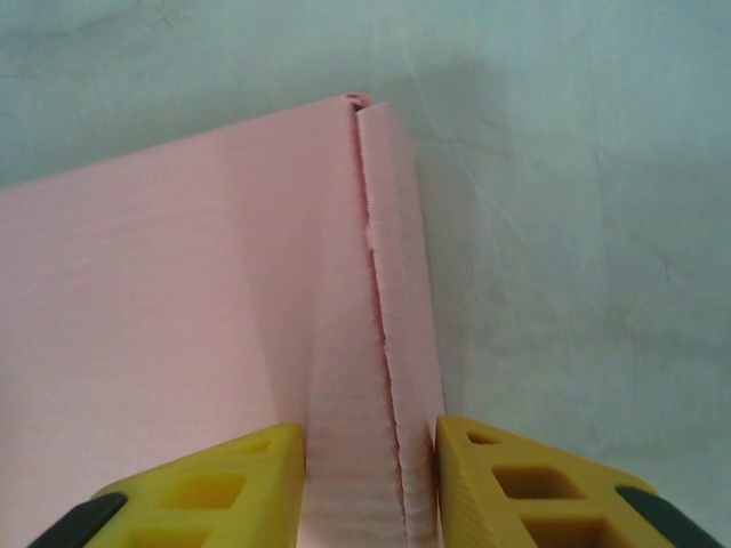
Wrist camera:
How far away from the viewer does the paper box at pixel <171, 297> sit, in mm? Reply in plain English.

The paper box at pixel <171, 297> has a depth from the camera of 104 millimeters.

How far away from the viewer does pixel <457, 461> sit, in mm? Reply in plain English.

Pixel <457, 461> has a depth from the camera of 71 millimeters.

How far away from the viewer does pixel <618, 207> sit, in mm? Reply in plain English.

Pixel <618, 207> has a depth from the camera of 111 millimeters.

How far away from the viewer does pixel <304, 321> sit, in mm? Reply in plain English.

Pixel <304, 321> has a depth from the camera of 93 millimeters.

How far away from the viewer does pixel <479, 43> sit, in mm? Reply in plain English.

Pixel <479, 43> has a depth from the camera of 122 millimeters.

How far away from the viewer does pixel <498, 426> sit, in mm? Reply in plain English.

Pixel <498, 426> has a depth from the camera of 120 millimeters.

